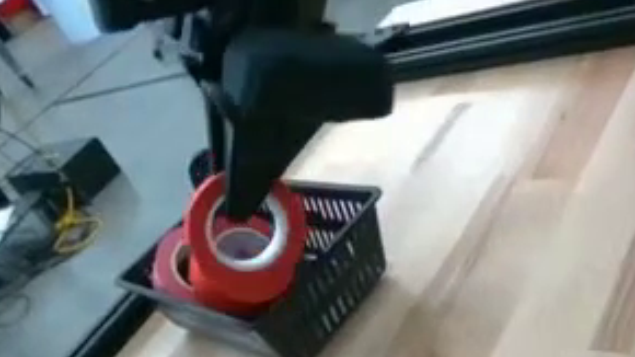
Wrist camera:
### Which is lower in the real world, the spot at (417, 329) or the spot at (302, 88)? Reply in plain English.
It's the spot at (417, 329).

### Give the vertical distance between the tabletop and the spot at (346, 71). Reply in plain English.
Its height is 0.15m.

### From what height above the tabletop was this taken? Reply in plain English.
It's 0.25m up.

